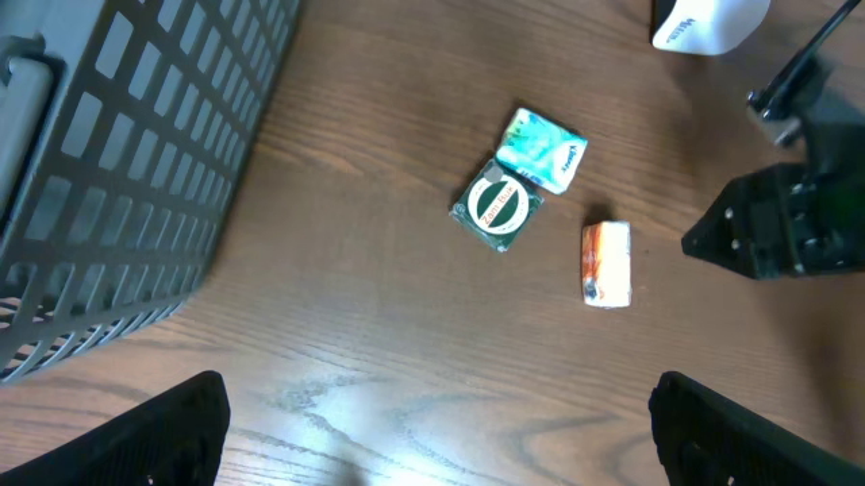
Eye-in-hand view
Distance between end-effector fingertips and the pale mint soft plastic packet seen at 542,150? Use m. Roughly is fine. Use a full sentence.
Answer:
The pale mint soft plastic packet seen at 542,150 lies roughly 0.34 metres from the fingertips.
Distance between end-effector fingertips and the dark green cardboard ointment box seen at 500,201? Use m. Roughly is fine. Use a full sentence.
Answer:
The dark green cardboard ointment box seen at 500,201 lies roughly 0.32 metres from the fingertips.
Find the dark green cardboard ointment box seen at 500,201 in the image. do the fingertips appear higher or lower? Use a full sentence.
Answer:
The fingertips are lower in the image.
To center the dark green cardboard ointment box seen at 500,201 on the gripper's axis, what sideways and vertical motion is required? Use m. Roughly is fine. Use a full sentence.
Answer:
The gripper should go 0.06 metres to the right and 0.07 metres down.
